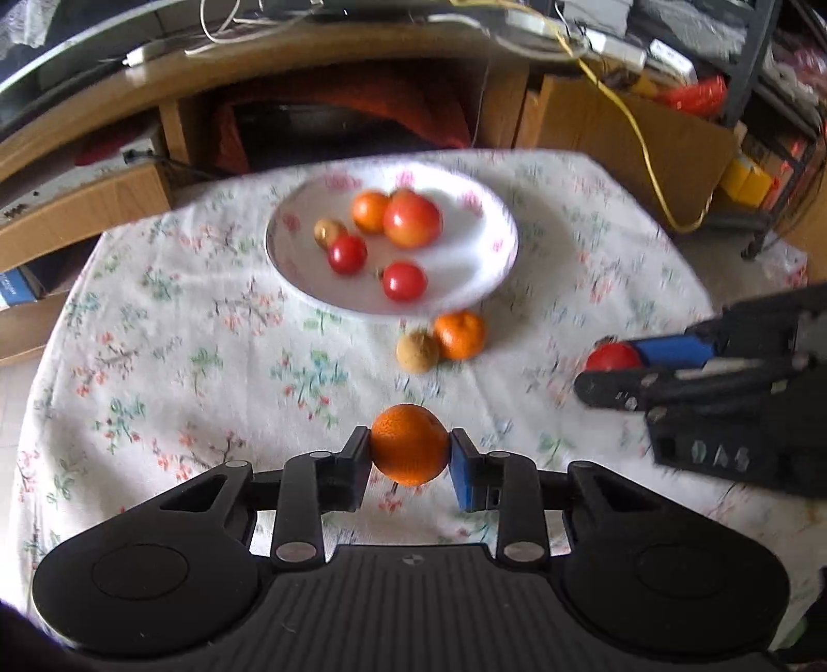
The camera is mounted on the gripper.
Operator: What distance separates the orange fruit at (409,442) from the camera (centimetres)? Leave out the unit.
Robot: 13.6
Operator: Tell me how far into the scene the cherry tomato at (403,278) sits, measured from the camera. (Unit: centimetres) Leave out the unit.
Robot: 24.3
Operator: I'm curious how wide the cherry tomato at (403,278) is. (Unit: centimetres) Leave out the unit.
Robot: 2.9
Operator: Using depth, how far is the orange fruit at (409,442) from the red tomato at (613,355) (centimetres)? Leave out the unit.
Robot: 10.9
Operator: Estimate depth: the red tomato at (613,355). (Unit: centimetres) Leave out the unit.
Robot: 17.0
